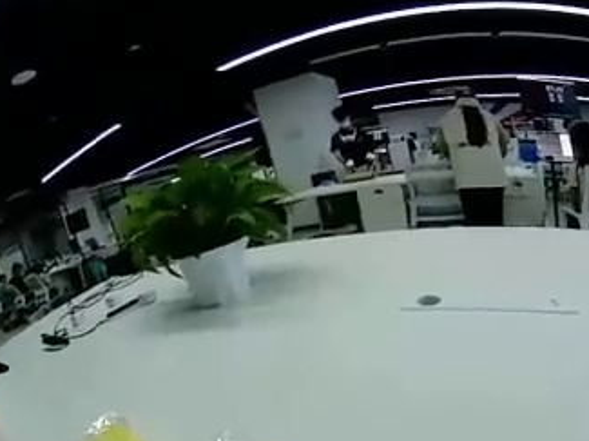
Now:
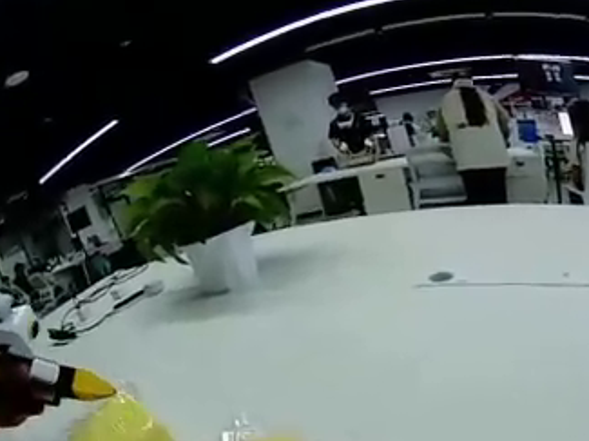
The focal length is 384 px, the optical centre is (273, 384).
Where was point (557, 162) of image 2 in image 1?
[556, 183]
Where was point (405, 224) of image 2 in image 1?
[397, 244]
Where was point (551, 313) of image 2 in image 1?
[536, 340]
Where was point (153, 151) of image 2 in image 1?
[155, 156]
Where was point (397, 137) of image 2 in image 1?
[398, 152]
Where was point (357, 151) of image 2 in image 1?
[358, 165]
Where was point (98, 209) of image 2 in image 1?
[97, 212]
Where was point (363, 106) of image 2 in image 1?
[366, 120]
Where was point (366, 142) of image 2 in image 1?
[368, 156]
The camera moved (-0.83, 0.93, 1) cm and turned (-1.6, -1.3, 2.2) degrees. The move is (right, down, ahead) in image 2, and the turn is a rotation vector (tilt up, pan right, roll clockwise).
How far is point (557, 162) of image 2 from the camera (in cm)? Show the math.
Match in image 1: (556, 183)
Lens distortion: too large to triangulate
Depth by eye ≈ 213.3 cm
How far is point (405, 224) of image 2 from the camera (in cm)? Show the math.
Match in image 1: (397, 244)
Lens distortion: too large to triangulate
Depth by eye ≈ 96.0 cm
